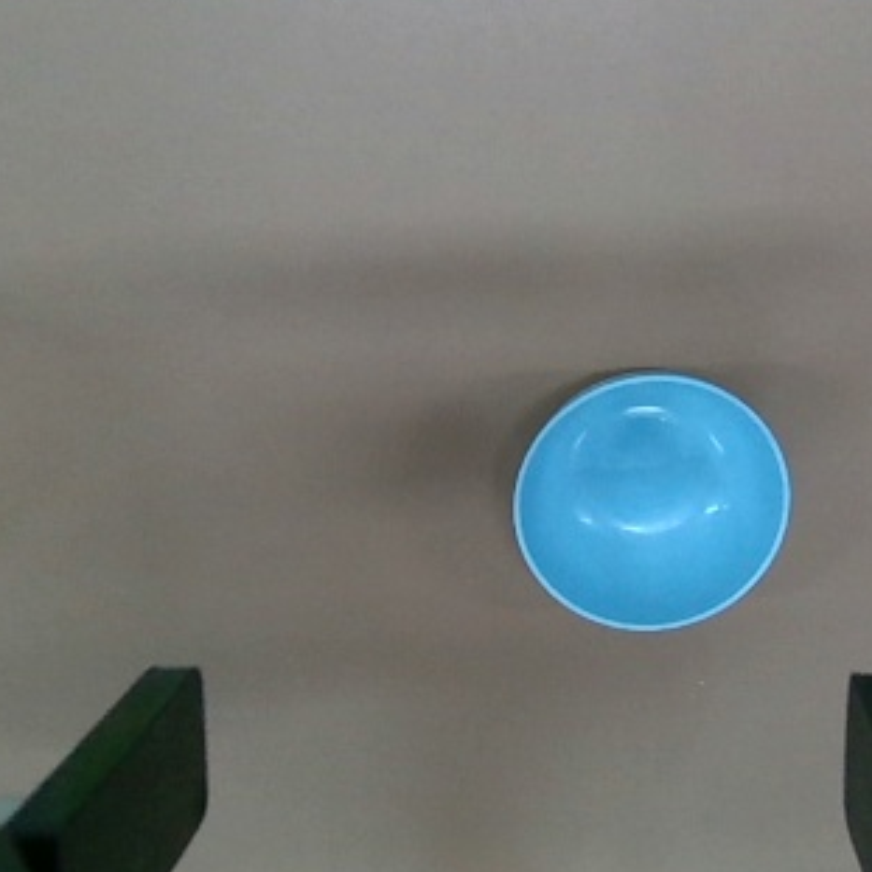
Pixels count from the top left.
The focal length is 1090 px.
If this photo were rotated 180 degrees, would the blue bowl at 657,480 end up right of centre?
no
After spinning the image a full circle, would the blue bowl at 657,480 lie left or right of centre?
right
